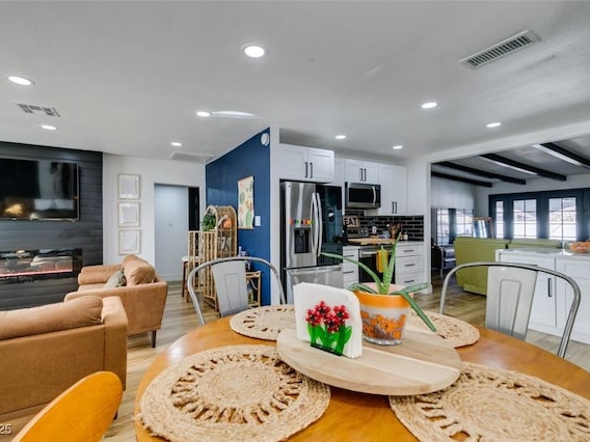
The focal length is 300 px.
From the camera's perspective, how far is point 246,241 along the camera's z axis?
4.30m

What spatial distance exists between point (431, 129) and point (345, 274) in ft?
7.34

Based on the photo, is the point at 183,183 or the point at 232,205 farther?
the point at 183,183

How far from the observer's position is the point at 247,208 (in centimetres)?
416

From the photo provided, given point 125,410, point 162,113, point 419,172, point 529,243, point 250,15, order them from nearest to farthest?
point 250,15 < point 125,410 < point 162,113 < point 529,243 < point 419,172

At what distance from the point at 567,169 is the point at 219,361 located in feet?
31.0

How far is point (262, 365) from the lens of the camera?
982 mm

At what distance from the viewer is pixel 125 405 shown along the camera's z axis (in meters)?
2.02

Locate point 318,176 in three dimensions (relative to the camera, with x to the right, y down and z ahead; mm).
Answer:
(308, -594, 4039)

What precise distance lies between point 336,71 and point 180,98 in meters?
1.45

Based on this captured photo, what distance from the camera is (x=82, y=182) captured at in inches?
185

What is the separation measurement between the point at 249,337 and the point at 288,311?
1.22 feet

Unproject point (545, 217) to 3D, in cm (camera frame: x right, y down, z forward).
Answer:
(717, -11, 883)

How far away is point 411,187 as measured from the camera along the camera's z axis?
5.54 m

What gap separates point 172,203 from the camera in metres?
6.41

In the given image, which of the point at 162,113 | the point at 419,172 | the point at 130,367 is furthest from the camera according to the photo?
the point at 419,172

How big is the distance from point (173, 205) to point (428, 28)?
5801 mm

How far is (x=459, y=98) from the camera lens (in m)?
2.85

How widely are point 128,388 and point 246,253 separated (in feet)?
7.51

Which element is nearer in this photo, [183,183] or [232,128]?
[232,128]

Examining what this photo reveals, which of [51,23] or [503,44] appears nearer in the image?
[51,23]

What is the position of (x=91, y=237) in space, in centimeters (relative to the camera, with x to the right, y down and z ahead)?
(-330, 26, 476)

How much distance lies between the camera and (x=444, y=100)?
289cm
